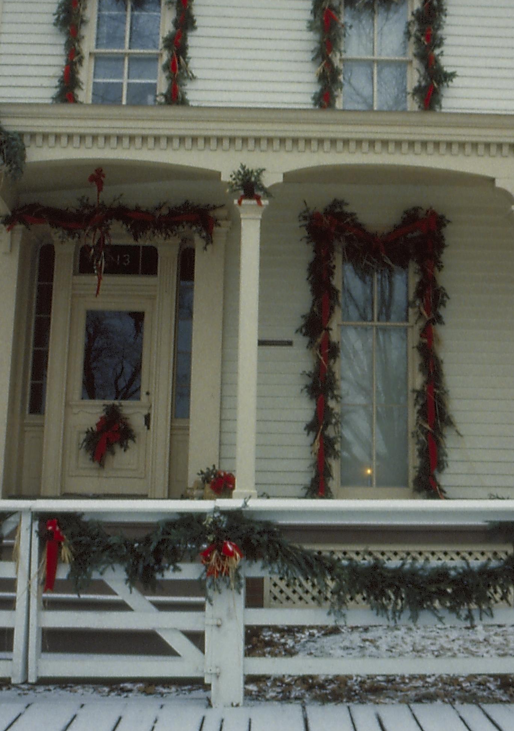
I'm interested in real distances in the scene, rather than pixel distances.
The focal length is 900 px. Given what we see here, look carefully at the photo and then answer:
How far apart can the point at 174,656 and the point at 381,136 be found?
496cm

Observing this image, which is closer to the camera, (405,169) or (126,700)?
(126,700)

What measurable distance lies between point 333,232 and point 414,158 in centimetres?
136

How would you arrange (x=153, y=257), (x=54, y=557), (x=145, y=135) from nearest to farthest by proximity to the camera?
(x=54, y=557), (x=145, y=135), (x=153, y=257)

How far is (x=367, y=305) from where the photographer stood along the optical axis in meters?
9.31

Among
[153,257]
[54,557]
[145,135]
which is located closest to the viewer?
[54,557]

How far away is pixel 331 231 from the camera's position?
904cm

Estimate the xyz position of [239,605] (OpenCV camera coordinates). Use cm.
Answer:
(-8, 119, 459)

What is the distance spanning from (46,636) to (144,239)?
15.7 feet

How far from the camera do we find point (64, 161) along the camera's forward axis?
8.17 metres

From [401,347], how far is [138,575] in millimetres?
5183

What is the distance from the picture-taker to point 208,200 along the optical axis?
30.3ft

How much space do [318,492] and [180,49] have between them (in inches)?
184

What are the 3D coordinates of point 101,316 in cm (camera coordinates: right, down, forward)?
(-161, -52, 945)

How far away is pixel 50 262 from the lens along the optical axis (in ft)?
31.5

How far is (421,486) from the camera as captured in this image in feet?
29.0

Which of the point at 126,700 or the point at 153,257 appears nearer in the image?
the point at 126,700

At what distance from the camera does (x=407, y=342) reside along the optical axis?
9.25 metres

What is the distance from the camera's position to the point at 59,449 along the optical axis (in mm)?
9188

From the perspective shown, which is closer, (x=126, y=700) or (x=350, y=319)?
(x=126, y=700)

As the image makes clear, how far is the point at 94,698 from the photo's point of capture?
15.8ft

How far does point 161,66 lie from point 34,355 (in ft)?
10.7

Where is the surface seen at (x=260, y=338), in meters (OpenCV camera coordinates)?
(0.04, -0.28, 9.09)
